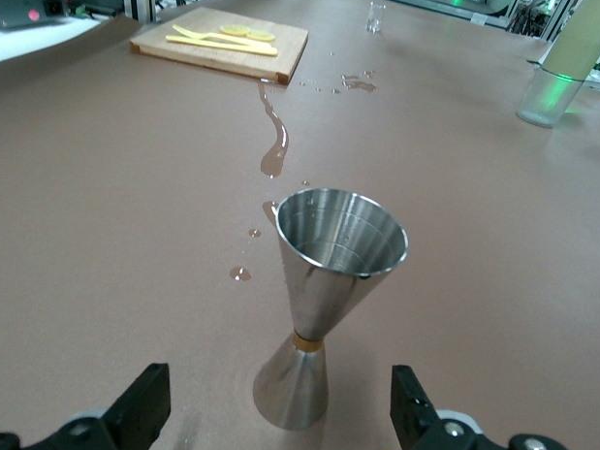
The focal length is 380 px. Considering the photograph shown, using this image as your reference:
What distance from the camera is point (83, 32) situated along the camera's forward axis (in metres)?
0.578

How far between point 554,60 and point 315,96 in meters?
0.404

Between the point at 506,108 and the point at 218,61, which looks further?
the point at 506,108

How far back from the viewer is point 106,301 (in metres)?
0.223

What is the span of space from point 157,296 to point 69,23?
2.006 ft

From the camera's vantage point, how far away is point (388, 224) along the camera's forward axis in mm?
142

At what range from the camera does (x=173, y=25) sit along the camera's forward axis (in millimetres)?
623

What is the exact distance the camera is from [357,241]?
6.00 inches

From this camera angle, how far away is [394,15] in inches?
53.39

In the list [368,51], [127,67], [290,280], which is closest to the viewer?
[290,280]

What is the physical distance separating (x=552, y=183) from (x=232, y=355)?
1.521 ft

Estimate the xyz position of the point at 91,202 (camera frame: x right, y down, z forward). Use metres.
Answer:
(-0.160, -0.017, 0.289)

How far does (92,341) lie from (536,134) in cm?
68.6

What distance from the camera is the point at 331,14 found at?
113.5 centimetres

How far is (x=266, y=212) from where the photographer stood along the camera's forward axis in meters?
0.317

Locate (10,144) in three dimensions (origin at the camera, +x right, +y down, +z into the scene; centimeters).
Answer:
(-25.1, -7.0, 32.8)

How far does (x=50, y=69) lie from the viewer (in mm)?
462

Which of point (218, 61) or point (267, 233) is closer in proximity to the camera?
point (267, 233)

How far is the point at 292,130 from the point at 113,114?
195 mm

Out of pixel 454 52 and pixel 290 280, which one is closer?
pixel 290 280

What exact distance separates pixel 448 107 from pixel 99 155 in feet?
1.788

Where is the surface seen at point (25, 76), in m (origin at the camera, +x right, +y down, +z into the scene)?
(-0.315, -0.171, 0.436)

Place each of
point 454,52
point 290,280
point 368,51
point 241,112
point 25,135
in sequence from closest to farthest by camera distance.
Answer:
point 290,280
point 25,135
point 241,112
point 368,51
point 454,52
